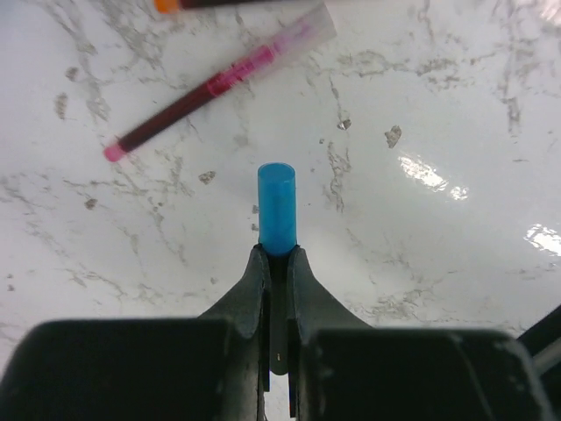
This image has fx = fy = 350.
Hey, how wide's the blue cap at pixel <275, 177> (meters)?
0.014 meters

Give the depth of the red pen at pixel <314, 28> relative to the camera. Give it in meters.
0.156 meters

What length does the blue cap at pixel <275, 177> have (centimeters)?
3.6 centimeters

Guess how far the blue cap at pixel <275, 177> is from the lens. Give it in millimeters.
128 millimeters

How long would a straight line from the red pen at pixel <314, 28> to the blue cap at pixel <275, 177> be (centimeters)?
7.8 centimeters

